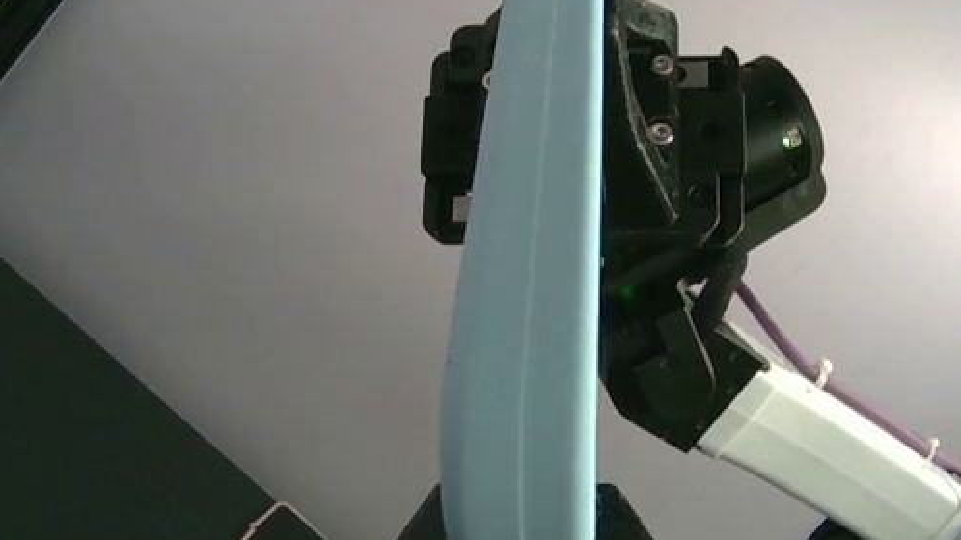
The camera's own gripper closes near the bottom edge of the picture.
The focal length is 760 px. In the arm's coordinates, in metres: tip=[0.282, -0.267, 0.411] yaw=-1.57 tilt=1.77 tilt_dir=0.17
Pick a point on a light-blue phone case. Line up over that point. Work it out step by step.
Light-blue phone case: at (525, 272)
Going straight down, the gripper lands: below the picture
Offset right in the picture ≈ -0.023 m
Offset up in the picture ≈ -0.018 m (measured in the arm's xy plane; from this camera angle, the point appears above the landing spot)
Picture right, in the arm's axes = (cos(yaw), sin(yaw)) = (cos(-1.57), sin(-1.57)) = (0.001, -1.000)
Picture up, in the arm's axes = (-sin(yaw), cos(yaw)) = (1.000, 0.001)
Move = offset right · picture right + offset up · picture up = -0.023 · (0.001, -1.000) + (-0.018) · (1.000, 0.001) = (-0.018, 0.023) m
New position = tip + move = (0.282, -0.267) + (-0.018, 0.023) = (0.264, -0.244) m
Length of the move = √((-0.018)² + 0.023²) = 0.029 m
Already lined up (within 0.02 m)? 0.029 ≥ 0.02, so no
